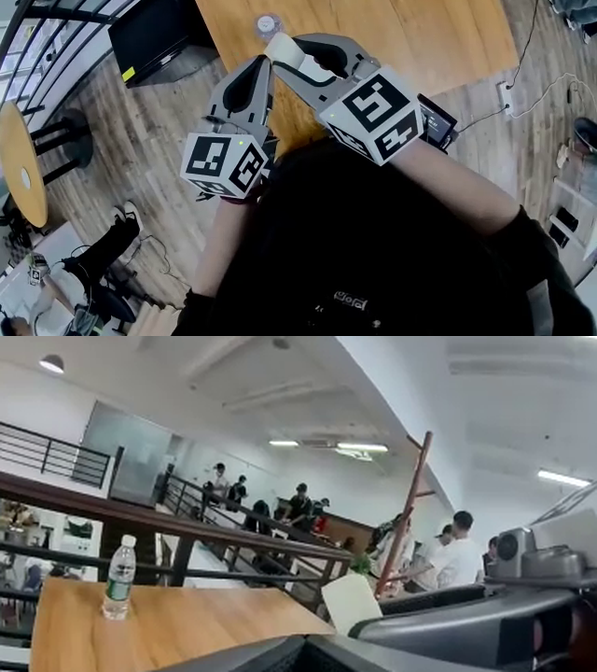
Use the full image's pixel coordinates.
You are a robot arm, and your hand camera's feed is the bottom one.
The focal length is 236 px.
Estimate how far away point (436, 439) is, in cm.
239.6
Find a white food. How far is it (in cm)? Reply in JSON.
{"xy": [350, 603], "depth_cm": 12.0}
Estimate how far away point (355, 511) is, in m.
5.199
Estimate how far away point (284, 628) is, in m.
0.824
